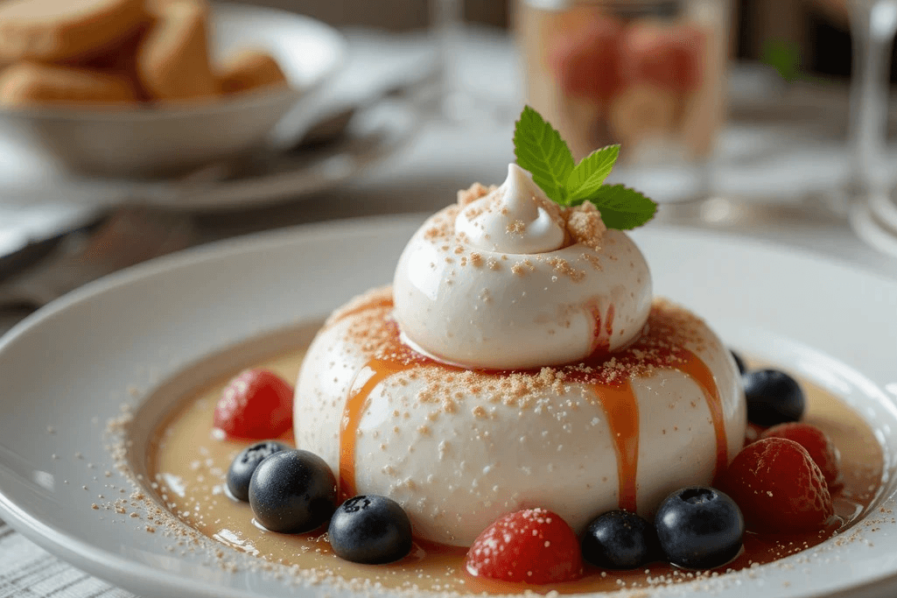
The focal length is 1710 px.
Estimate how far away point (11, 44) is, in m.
0.452
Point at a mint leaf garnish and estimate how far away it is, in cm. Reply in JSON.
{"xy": [576, 177], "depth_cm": 32.6}
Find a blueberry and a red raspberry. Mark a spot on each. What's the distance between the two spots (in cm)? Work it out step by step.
Blueberry: pixel (292, 492), depth ≈ 30.4 cm
Red raspberry: pixel (527, 549), depth ≈ 28.7 cm
Gap across the image ≈ 4.2 cm
Depth gap = 30.4 - 28.7 = 1.7 cm
Distance = sqrt(gap across the image^2 + depth gap^2) = sqrt(4.2^2 + 1.7^2) = 4.5 cm
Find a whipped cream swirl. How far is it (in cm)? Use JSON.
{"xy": [518, 282], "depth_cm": 31.5}
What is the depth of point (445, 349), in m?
0.322
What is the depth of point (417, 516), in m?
0.309
